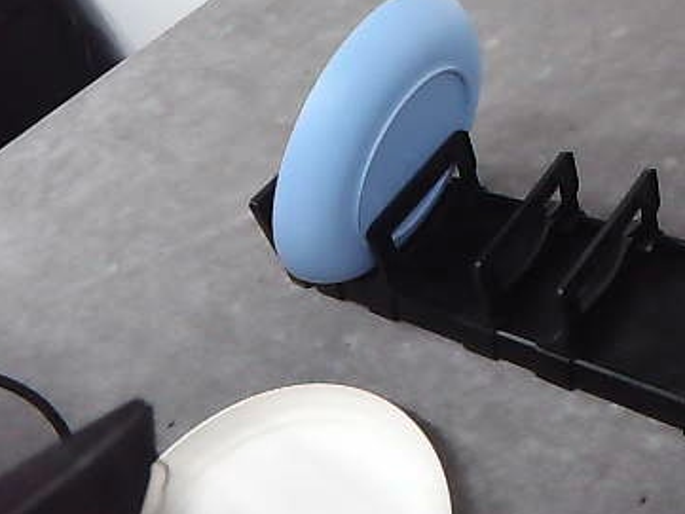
<question>Tell me how far into the scene the point at column 122, row 143 sits, measured from the camera.
1) 138.6 centimetres
2) 86.2 centimetres</question>
<answer>2)</answer>
<question>Which would the camera see as farther away: the point at column 251, row 253 or the point at column 397, row 482?
1) the point at column 397, row 482
2) the point at column 251, row 253</question>
<answer>2)</answer>
<question>How much more distant than the point at column 105, row 427 is the point at column 433, row 372?
1) 70.6 centimetres
2) 40.4 centimetres
3) 23.1 centimetres</question>
<answer>2)</answer>
<question>Along the viewing direction, how far away is the point at column 331, row 412?
1) 104.7 centimetres
2) 50.6 centimetres</question>
<answer>2)</answer>
<question>Please tell me the depth of the point at column 369, row 131 as seen from the camera.
1) 212.6 centimetres
2) 99.3 centimetres
3) 46.4 centimetres</question>
<answer>3)</answer>
<question>how far the point at column 433, row 372 from the point at column 105, row 427
1) 41.5 centimetres
2) 5.0 centimetres
3) 20.6 centimetres
4) 10.2 centimetres</question>
<answer>1)</answer>
<question>Find the real distance, not the image one, between the point at column 251, row 253 and the point at column 331, row 412.
1) 19.6 centimetres
2) 12.7 centimetres</question>
<answer>1)</answer>
